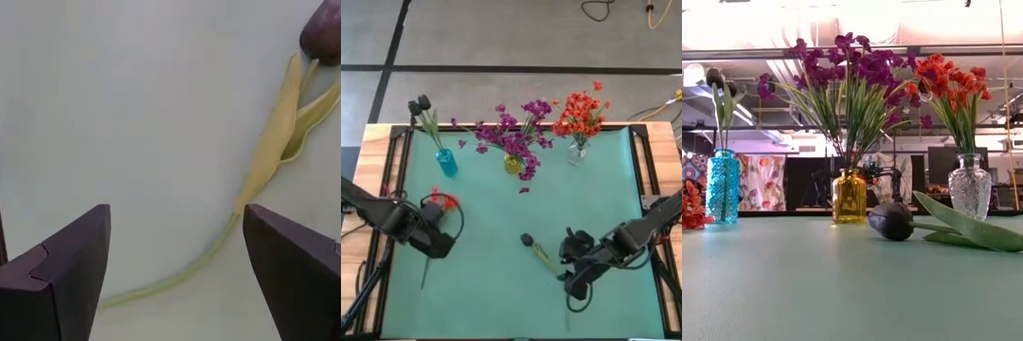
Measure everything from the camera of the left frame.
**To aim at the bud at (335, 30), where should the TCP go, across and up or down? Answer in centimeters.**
9.3 right, 6.8 up

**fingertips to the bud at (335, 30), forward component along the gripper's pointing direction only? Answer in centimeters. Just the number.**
9.9

